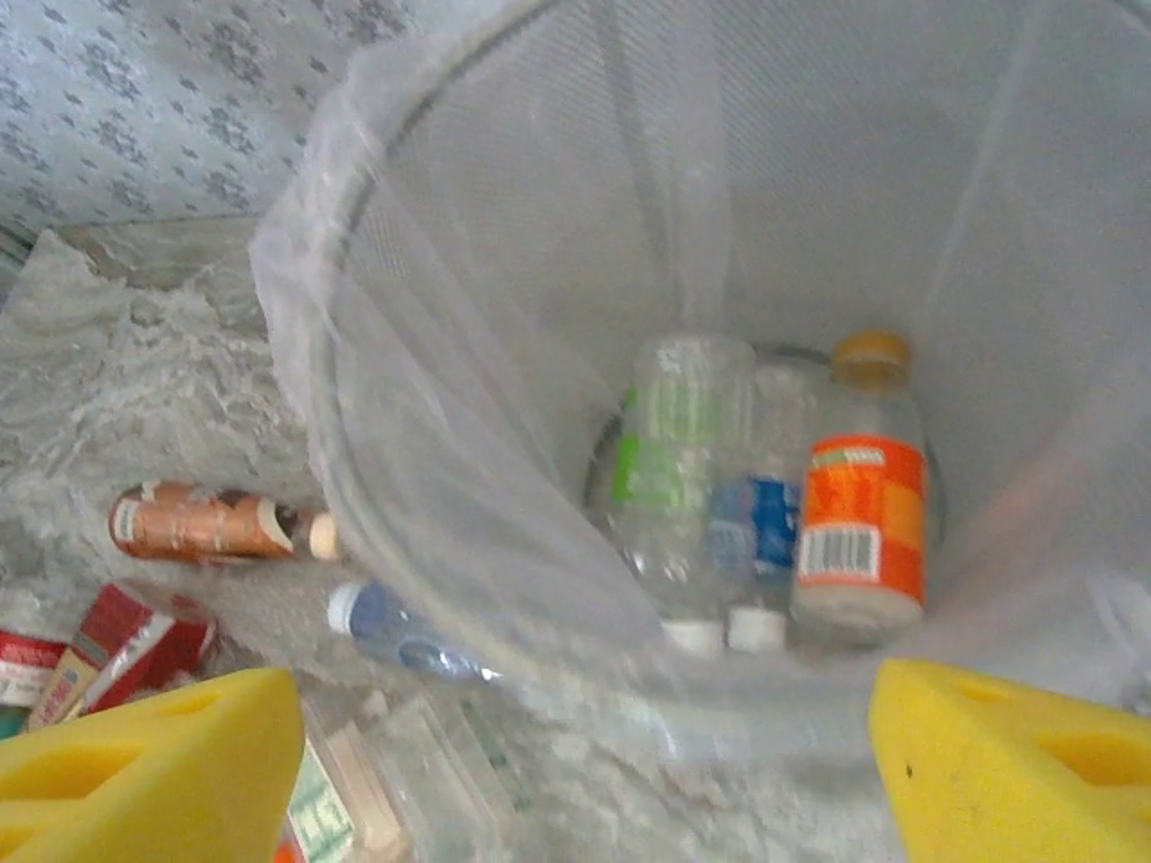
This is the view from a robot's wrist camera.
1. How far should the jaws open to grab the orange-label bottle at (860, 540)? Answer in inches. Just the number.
2.1
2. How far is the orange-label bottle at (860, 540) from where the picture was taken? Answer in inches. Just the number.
12.5
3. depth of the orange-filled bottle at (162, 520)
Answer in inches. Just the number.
18.9
